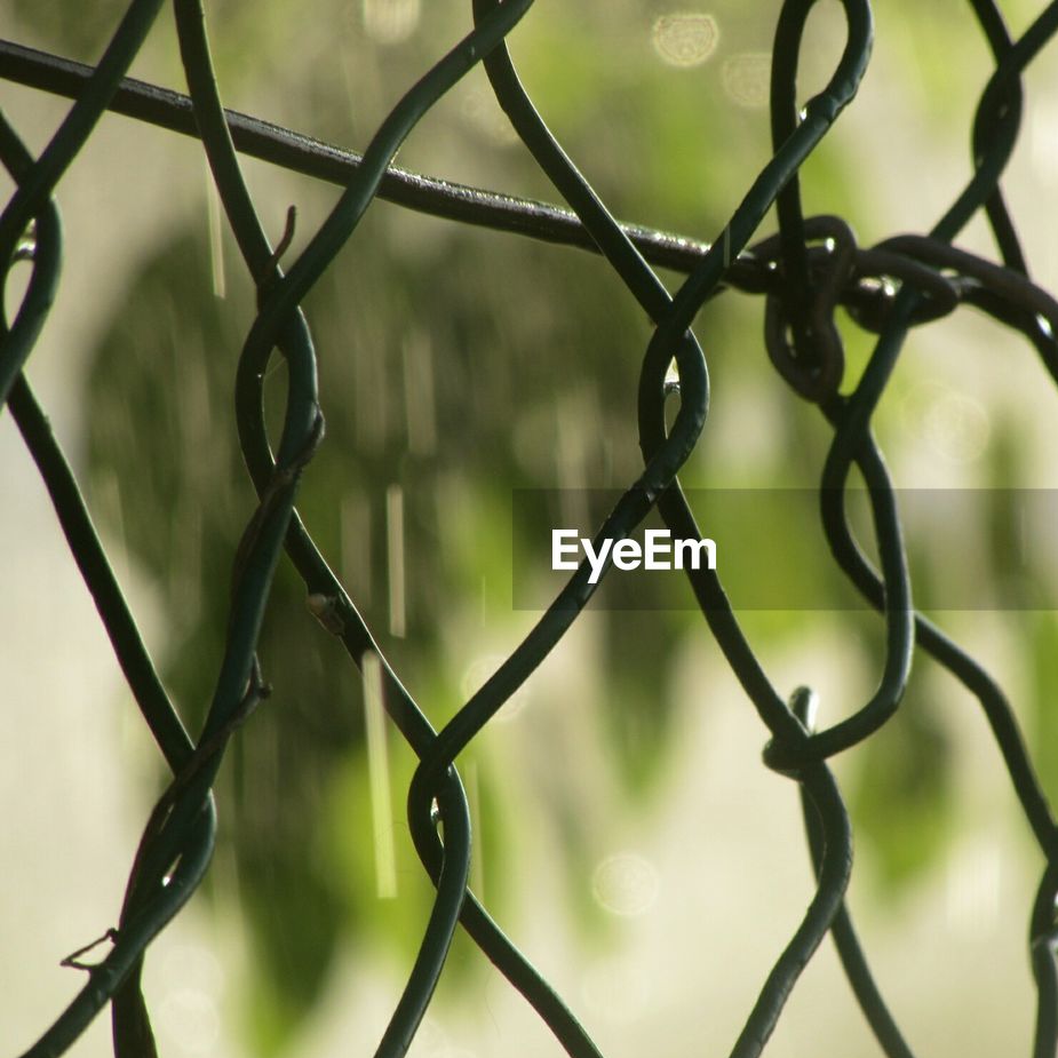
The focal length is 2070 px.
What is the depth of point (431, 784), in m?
0.205
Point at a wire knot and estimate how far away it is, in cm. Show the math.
Pixel: (809, 308)
Opposite edges: (801, 396), (816, 217)
Size in the image = √((816 - 801)² + (396 - 217)²) = 180 px
Actual size ≈ 2.1 cm
Depth = focal length · actual size / size in the image = 2070 · 2.1 / 180 = 24.1 cm
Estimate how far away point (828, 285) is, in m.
0.239
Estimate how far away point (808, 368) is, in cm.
24.5
